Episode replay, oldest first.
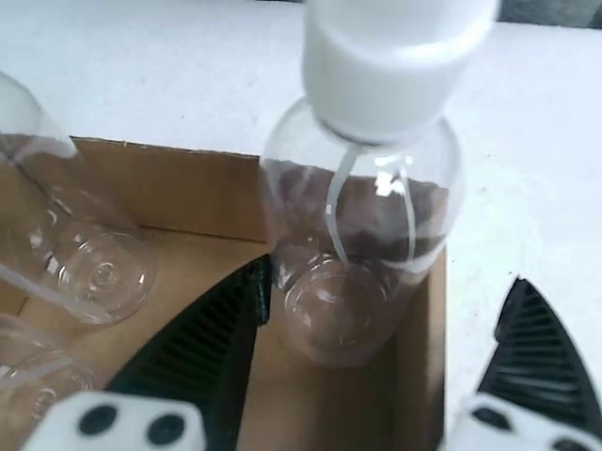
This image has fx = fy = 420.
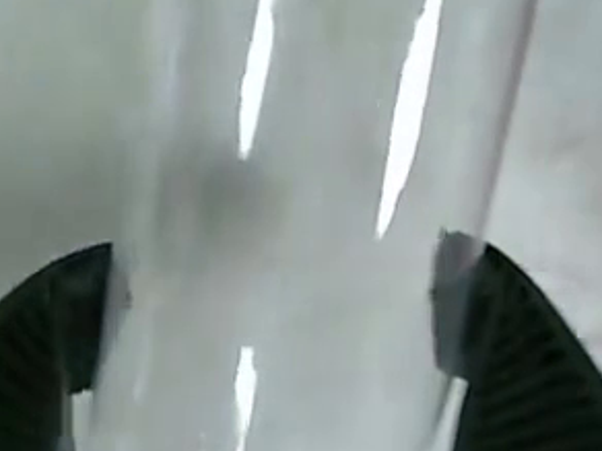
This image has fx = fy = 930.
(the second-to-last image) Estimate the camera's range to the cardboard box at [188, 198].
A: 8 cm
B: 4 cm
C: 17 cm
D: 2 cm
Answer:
C: 17 cm
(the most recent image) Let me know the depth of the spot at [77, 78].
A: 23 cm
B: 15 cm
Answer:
B: 15 cm
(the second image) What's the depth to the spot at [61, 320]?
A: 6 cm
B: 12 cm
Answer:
B: 12 cm
